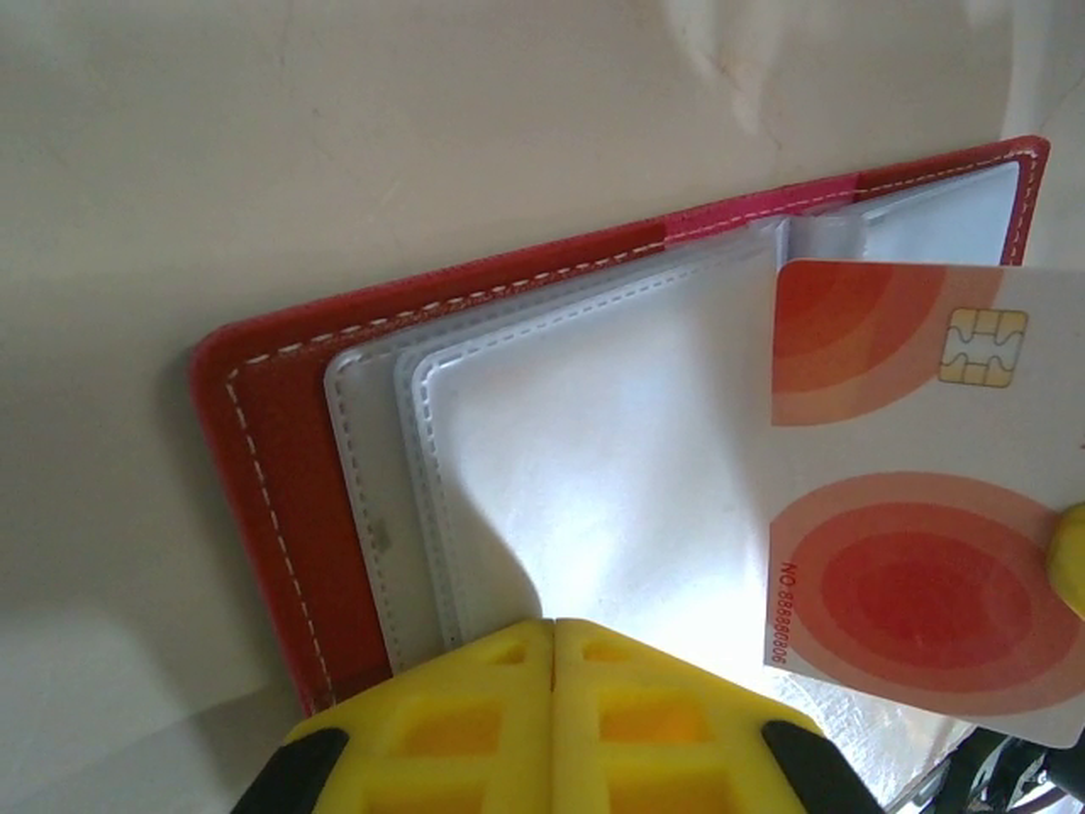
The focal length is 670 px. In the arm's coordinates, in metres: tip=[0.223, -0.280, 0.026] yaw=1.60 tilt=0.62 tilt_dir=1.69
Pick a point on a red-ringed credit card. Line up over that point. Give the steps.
Red-ringed credit card: at (916, 509)
Where the gripper would land: (511, 612)
Gap right in the image ≈ 0.054 m
Gap up in the image ≈ 0.013 m
Image right, in the arm's axes = (cos(yaw), sin(yaw)) = (cos(1.60), sin(1.60)) = (-0.029, 1.000)
Image up, in the arm's axes = (-sin(yaw), cos(yaw)) = (-1.000, -0.029)
Move = gap right × image right + gap up × image up = 0.054 × (-0.029, 1.000) + 0.013 × (-1.000, -0.029) = (-0.015, 0.054) m
Goal = tip + move = (0.223, -0.280) + (-0.015, 0.054) = (0.208, -0.226) m
Length of the move = √((-0.015)² + 0.054²) = 0.056 m
Lined up to begin with (within 0.02 m)? 0.056 ≥ 0.02, so no
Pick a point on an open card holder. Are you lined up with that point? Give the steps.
Open card holder: at (272, 492)
Where the gripper would land: (511, 612)
Gap right in the image ≈ -0.032 m
Gap up in the image ≈ 0.034 m
Image right, in the arm's axes = (cos(yaw), sin(yaw)) = (cos(1.60), sin(1.60)) = (-0.029, 1.000)
Image up, in the arm's axes = (-sin(yaw), cos(yaw)) = (-1.000, -0.029)
Move = gap right × image right + gap up × image up = -0.032 × (-0.029, 1.000) + 0.034 × (-1.000, -0.029) = (-0.033, -0.033) m
Goal = tip + move = (0.223, -0.280) + (-0.033, -0.033) = (0.190, -0.313) m
Length of the move = √((-0.033)² + (-0.033)²) = 0.047 m
Lined up (within 0.02 m)? 0.047 ≥ 0.02, so no
